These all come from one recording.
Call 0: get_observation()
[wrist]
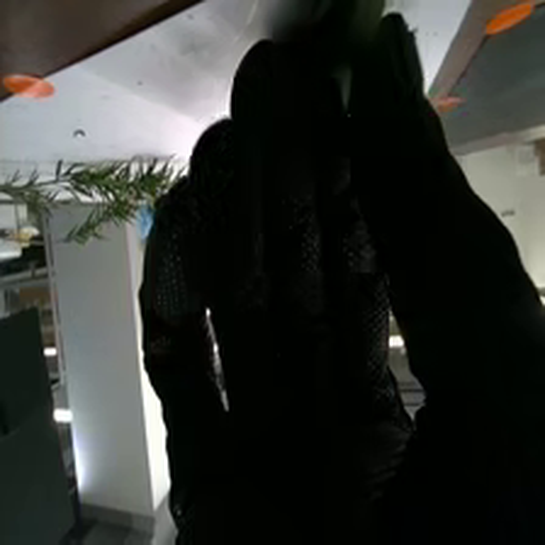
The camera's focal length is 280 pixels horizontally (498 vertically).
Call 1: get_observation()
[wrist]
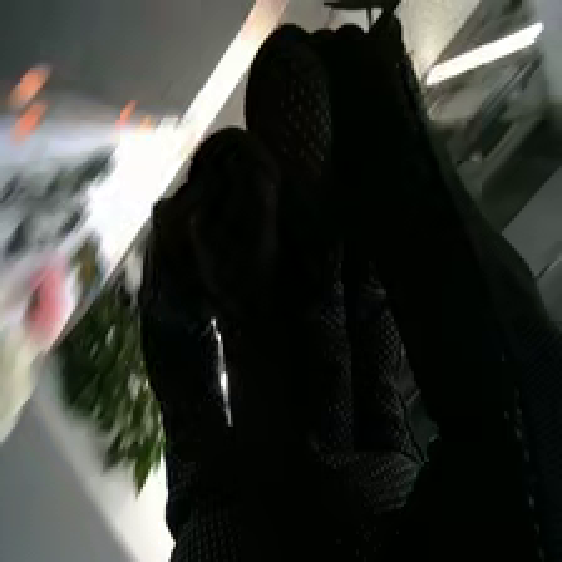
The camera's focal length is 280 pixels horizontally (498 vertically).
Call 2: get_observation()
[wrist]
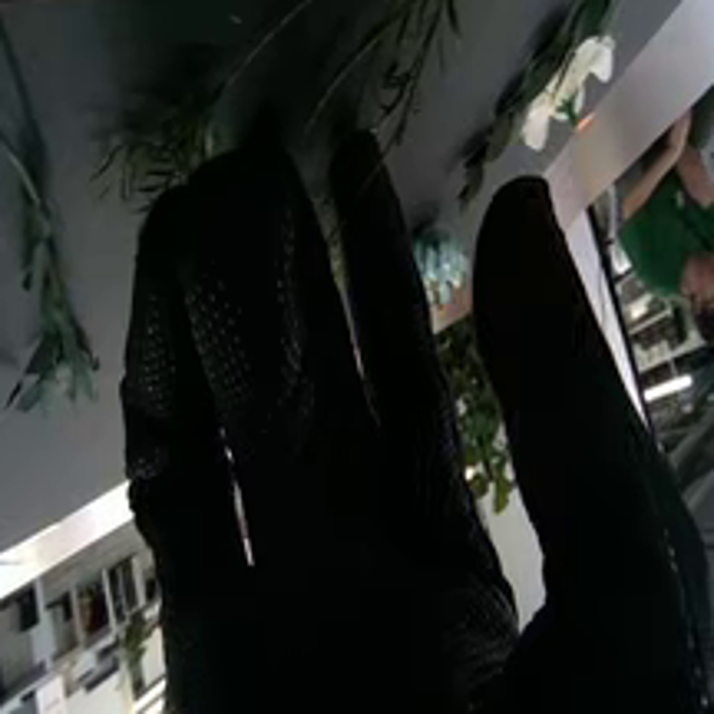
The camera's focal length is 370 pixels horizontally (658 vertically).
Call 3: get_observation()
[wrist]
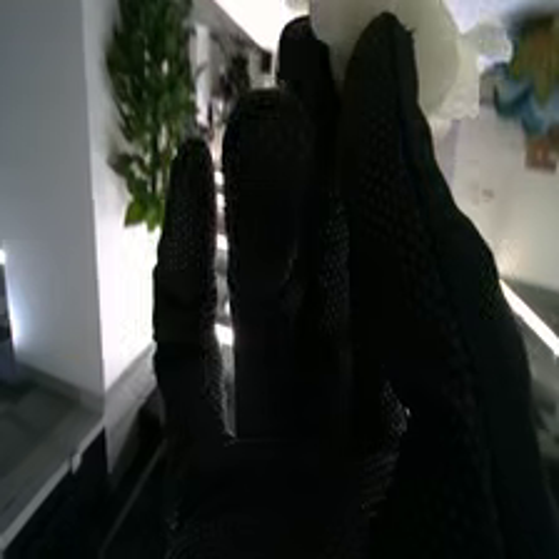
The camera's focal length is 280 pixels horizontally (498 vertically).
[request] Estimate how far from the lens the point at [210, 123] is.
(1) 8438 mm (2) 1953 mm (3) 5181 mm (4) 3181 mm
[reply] (4) 3181 mm
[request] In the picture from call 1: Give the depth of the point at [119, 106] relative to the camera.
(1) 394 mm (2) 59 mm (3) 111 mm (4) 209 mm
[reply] (4) 209 mm
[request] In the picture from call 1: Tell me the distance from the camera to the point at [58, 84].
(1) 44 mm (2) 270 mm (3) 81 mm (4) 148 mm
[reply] (4) 148 mm
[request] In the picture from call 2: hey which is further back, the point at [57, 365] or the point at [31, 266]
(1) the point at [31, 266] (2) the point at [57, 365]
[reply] (2) the point at [57, 365]
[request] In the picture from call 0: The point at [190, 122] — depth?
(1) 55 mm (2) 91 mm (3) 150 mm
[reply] (3) 150 mm
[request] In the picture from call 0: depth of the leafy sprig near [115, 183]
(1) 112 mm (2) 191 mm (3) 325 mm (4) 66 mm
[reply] (2) 191 mm
